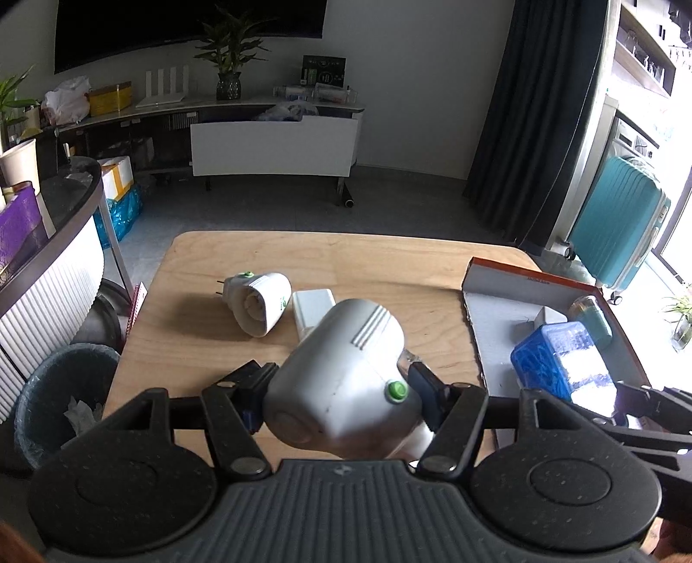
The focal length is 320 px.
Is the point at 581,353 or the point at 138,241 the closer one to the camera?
the point at 581,353

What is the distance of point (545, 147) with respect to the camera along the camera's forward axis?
1.021m

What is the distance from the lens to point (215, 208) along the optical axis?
47.94 inches

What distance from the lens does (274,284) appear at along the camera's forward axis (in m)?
0.292

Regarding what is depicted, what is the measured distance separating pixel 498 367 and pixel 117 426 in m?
0.330

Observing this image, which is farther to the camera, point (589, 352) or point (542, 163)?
point (542, 163)

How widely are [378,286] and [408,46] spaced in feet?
4.545

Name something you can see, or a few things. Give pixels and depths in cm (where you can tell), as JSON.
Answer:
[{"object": "wooden table", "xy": [368, 260], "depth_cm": 42.3}, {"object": "box", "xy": [532, 275], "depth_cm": 37.9}, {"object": "white charger", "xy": [314, 305], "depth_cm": 30.8}, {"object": "teal suitcase", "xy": [614, 225], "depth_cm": 102.8}, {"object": "bin", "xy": [61, 399]}, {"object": "green button", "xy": [397, 391], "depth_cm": 10.9}]

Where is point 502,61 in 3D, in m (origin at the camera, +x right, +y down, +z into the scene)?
(0.757, -1.139, 1.126)

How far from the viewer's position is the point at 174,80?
1.061 metres

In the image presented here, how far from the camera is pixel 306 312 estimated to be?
0.987ft

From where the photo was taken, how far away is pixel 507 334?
34.6 centimetres

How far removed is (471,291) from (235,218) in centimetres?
102.5

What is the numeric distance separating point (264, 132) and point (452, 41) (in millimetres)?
1022

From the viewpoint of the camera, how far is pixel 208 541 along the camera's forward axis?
37 mm

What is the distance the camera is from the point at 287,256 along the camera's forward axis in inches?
16.00

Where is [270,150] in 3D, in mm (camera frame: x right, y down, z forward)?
(-268, -513, 1035)

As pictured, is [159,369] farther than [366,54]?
No
